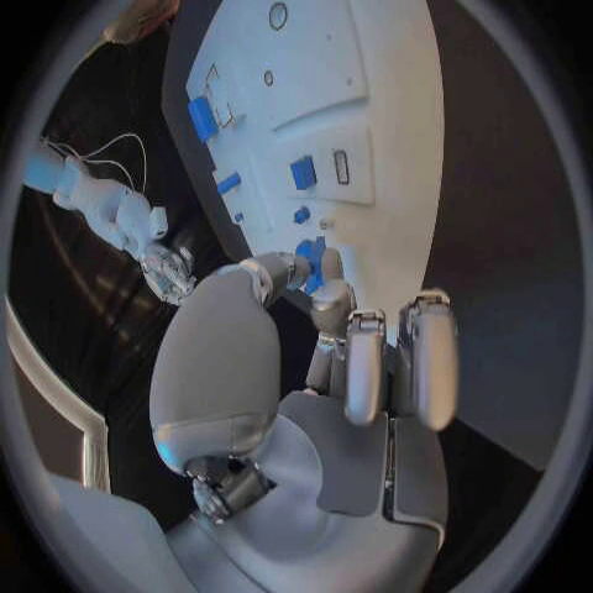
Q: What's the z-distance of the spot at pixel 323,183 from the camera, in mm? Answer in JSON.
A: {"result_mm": 144}
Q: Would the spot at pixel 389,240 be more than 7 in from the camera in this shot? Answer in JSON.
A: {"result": false}
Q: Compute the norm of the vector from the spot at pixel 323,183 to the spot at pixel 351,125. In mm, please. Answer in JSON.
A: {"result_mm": 53}
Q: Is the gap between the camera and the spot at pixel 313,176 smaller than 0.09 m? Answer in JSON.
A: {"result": false}
